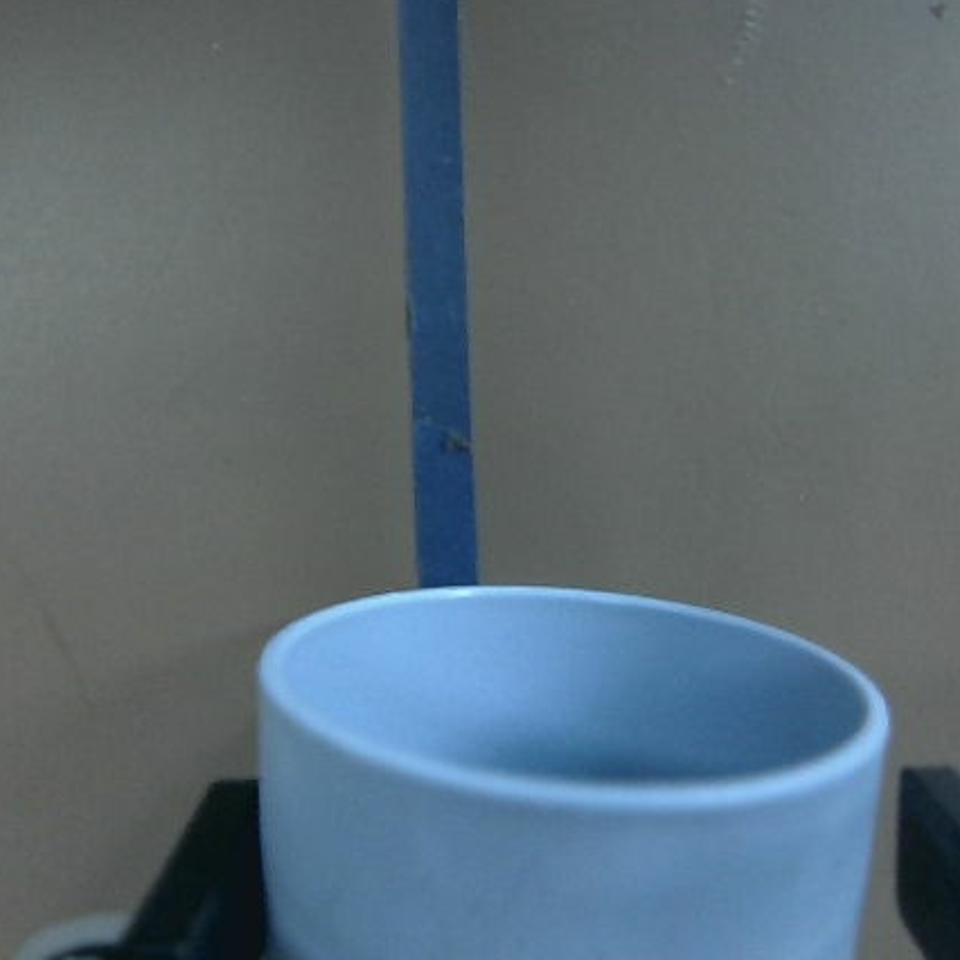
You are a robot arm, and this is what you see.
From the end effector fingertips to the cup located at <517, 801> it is 5 cm.
